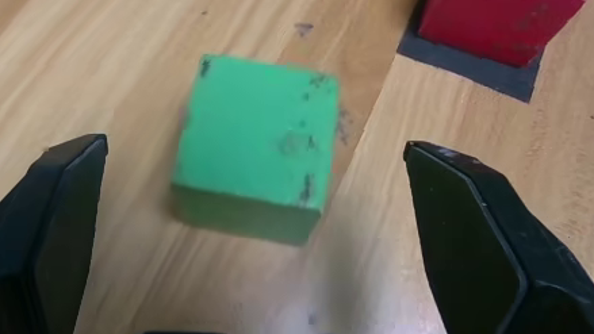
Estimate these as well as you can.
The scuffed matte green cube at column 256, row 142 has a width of 0.039 metres.
